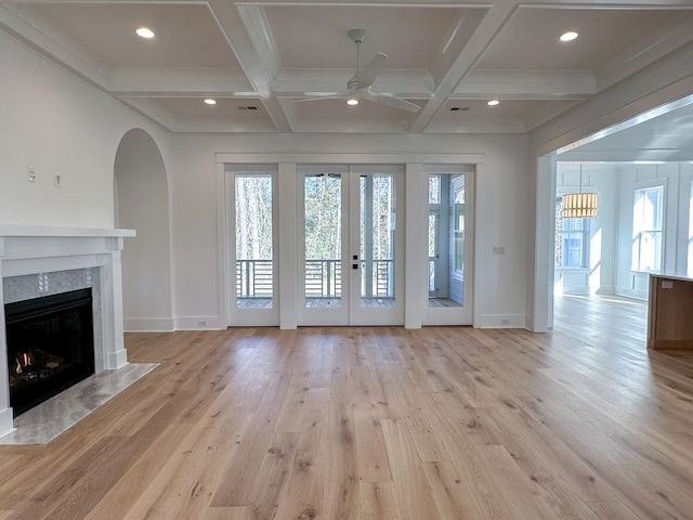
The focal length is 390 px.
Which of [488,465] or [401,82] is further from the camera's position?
[401,82]

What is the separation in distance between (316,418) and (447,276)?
3.63 meters

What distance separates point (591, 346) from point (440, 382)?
246 cm

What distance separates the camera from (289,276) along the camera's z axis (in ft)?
18.4

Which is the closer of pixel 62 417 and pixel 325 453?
pixel 325 453

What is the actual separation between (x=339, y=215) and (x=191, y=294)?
7.99 ft

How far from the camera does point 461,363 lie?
160 inches

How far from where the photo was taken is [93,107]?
3748mm

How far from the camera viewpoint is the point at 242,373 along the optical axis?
12.4 feet

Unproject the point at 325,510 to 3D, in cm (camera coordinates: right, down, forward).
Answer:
(-10, 121, 186)

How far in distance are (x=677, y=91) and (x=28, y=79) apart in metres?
5.11

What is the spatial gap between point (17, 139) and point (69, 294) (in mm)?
1359

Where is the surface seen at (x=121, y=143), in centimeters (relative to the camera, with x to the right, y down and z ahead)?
(-291, -151, 498)

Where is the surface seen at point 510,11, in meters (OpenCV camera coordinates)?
(1.10, -1.66, 2.57)

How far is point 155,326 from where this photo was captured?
17.9 feet

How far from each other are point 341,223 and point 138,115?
9.51 ft

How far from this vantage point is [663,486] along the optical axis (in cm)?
203

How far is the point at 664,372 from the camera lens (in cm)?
375

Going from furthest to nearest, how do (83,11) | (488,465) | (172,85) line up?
1. (172,85)
2. (83,11)
3. (488,465)

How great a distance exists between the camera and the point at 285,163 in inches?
218

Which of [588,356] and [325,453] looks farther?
[588,356]

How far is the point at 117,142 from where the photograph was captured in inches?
164

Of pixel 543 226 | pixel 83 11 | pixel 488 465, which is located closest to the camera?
pixel 488 465
